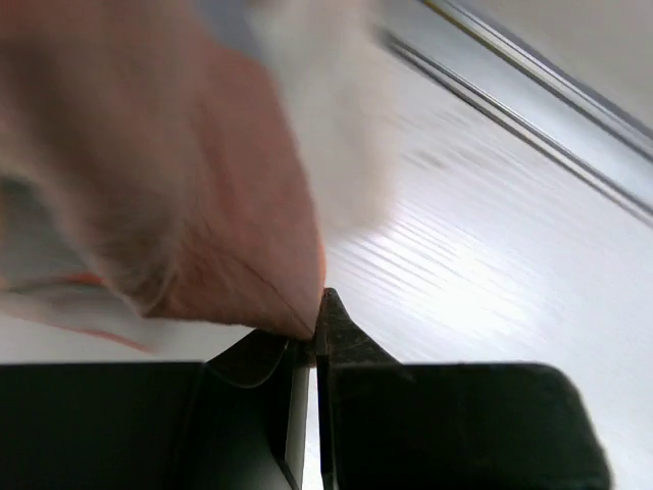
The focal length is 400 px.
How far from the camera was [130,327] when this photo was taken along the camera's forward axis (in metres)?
0.15

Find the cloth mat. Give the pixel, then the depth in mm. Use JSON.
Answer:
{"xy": [194, 185], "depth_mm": 144}

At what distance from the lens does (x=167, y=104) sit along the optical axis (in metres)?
0.14

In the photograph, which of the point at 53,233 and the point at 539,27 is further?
the point at 539,27

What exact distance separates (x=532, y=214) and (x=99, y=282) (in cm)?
18.0

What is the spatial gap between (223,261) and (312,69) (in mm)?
83

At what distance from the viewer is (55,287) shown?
0.14 meters

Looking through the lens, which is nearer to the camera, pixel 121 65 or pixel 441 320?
pixel 121 65

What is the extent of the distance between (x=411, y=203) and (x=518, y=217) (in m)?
0.05

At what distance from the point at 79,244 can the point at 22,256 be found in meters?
0.02

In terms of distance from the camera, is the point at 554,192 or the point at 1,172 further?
the point at 554,192

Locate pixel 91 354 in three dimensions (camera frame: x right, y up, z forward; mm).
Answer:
(-89, -39, 148)

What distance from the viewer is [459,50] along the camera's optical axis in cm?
16.8

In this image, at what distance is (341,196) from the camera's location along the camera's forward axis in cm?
16.3

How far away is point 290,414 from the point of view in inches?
3.20

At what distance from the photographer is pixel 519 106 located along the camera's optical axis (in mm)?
174

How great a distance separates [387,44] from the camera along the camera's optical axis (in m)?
0.16

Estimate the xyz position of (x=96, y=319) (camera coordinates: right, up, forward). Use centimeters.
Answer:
(-8.7, -2.5, 14.8)
